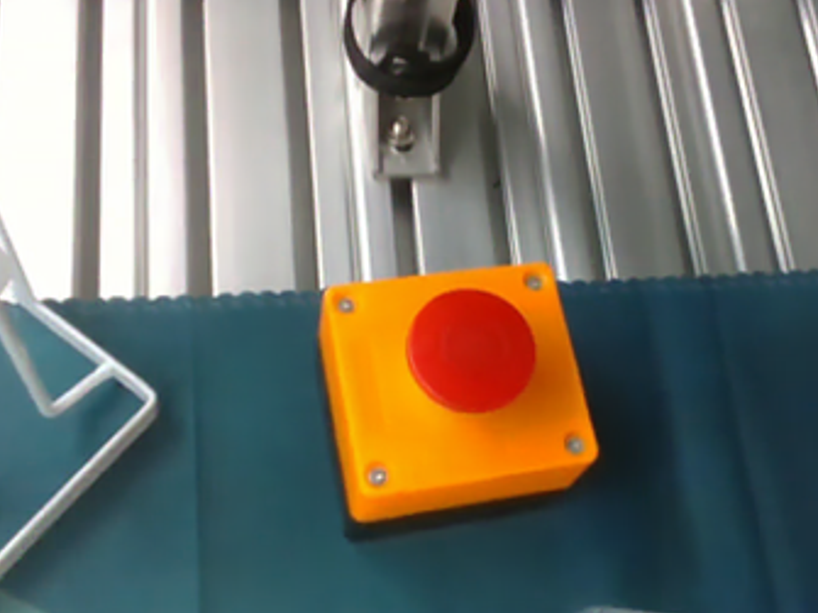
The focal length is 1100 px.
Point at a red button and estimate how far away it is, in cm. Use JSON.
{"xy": [472, 345], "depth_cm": 33.1}
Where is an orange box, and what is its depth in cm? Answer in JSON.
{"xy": [452, 394], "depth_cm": 32.5}
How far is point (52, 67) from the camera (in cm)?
43.7
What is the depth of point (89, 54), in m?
0.442
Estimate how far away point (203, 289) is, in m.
0.414
